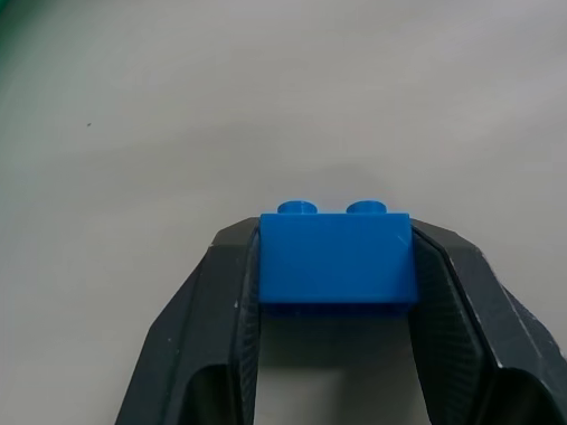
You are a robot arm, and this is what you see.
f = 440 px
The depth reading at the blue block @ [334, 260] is 0.089 meters.
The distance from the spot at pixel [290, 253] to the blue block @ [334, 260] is 0.009 meters.
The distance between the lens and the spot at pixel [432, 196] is 0.106 meters.
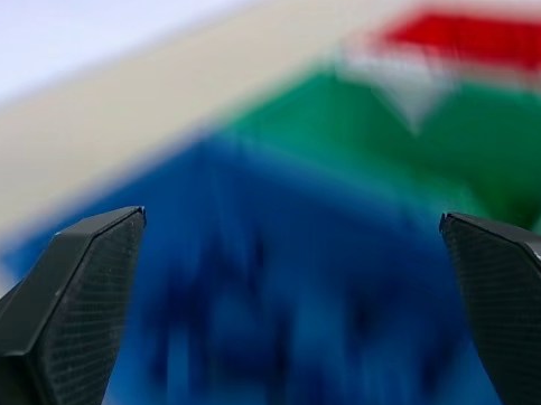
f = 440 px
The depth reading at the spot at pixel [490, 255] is 0.082 meters.
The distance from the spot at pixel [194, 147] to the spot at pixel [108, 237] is 0.137 meters.
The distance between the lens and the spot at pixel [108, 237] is 0.080 meters.
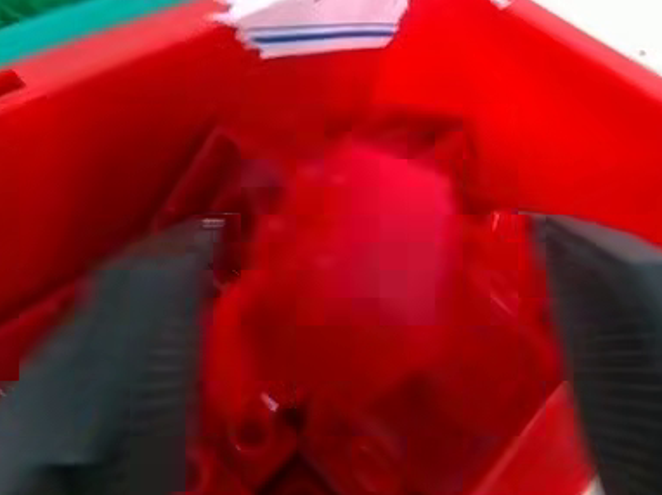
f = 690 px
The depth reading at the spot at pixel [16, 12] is 0.225 meters.
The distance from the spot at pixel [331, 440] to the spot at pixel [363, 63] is 0.109 meters.
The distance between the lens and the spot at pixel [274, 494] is 0.138 meters.
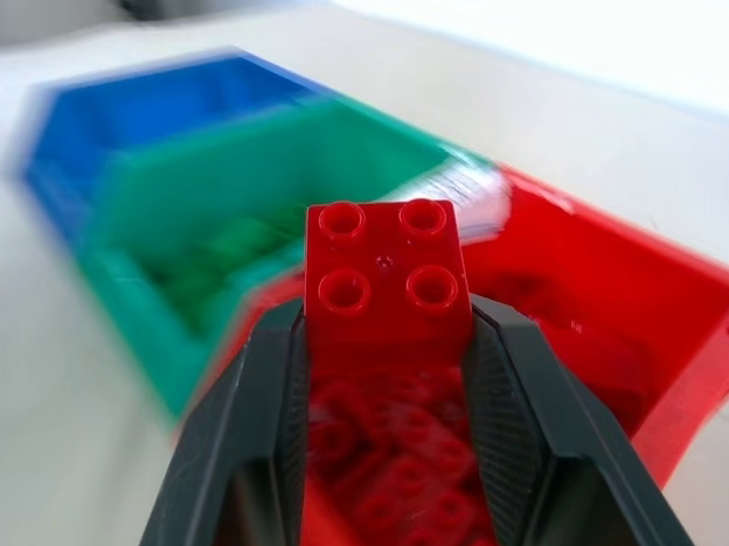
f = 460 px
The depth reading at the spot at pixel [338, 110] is 0.279 meters.
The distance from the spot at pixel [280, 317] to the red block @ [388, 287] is 0.021 meters.
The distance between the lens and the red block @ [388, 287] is 0.088 meters.
